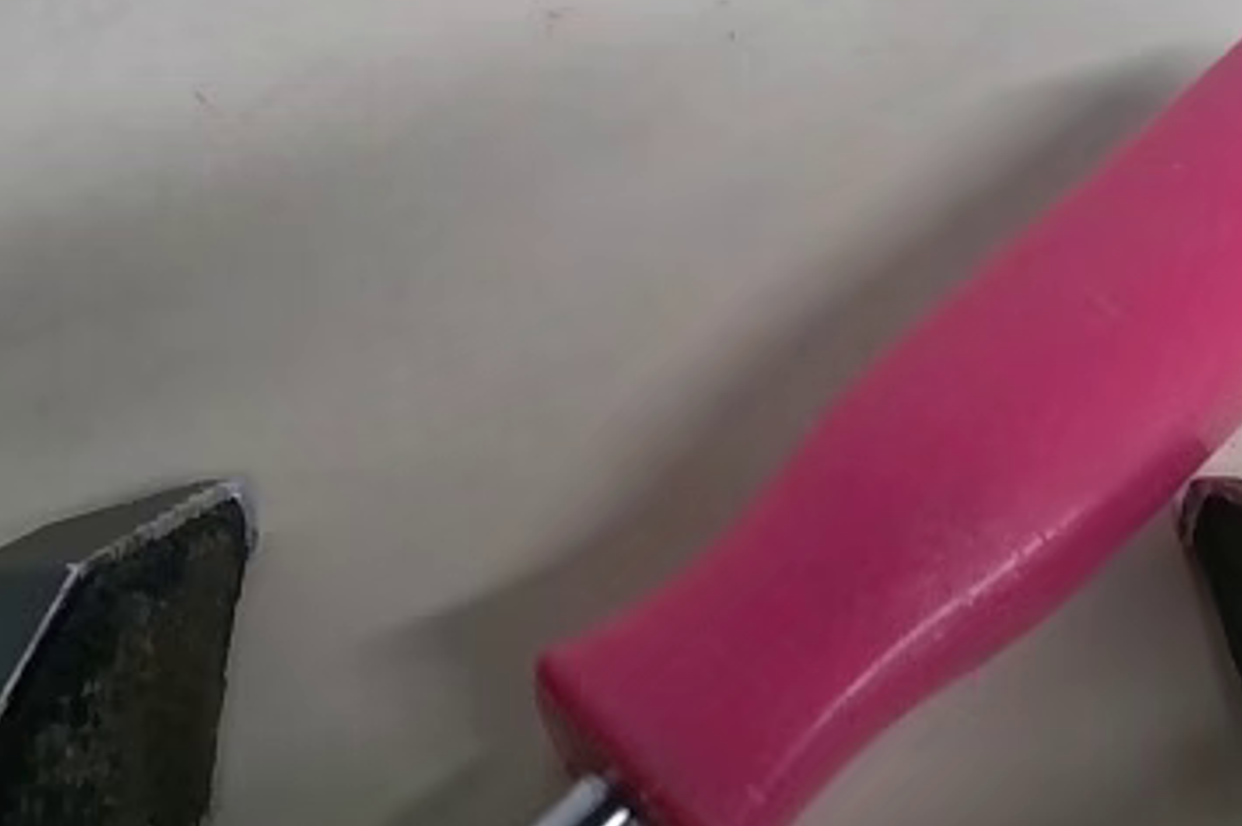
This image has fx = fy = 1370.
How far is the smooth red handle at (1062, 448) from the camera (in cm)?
9.3
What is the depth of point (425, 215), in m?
0.11
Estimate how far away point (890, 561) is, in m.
0.09
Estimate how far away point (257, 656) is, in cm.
9.7
